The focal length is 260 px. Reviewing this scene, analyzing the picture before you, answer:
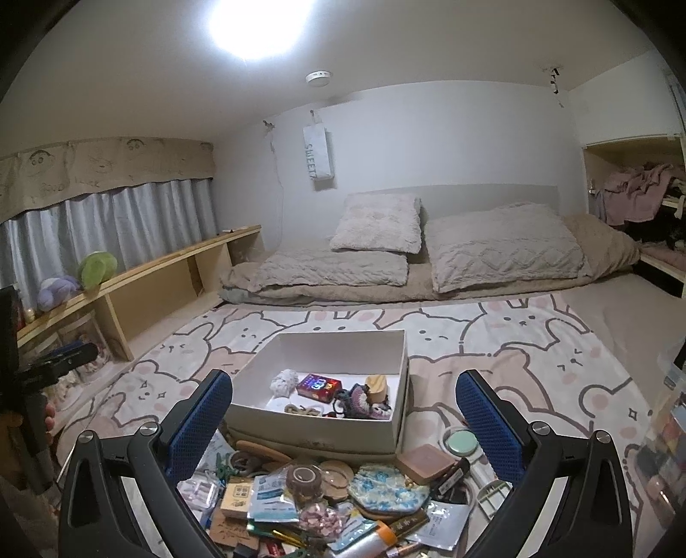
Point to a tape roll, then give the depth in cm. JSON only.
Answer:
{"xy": [303, 477], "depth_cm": 29.3}

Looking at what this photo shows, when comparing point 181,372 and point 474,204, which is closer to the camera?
point 181,372

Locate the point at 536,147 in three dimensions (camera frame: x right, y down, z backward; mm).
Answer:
(1002, -775, -955)

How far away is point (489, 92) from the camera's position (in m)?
0.911

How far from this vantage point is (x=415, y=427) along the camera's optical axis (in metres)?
0.422

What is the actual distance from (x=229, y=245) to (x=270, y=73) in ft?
3.525

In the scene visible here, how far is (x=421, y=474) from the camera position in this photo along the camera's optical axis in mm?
279

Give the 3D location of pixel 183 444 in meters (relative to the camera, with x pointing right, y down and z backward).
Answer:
(-0.054, 0.049, -0.066)

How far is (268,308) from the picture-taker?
1074 millimetres

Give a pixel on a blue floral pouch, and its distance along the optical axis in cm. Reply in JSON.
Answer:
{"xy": [388, 487], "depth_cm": 28.0}

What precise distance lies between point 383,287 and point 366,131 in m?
0.826

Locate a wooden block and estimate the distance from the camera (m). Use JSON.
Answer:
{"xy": [376, 386], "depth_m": 0.497}

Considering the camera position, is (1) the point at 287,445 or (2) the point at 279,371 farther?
(2) the point at 279,371

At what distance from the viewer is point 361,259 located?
108.7cm

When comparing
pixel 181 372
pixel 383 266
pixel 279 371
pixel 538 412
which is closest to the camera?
pixel 538 412

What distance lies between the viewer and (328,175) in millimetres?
1219

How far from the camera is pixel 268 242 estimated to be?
5.066ft

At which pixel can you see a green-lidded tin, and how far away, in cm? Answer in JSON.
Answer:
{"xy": [460, 443], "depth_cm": 35.4}

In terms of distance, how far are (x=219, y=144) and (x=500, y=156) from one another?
164.1 centimetres

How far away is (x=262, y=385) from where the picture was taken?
541mm

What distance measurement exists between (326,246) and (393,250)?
0.317m
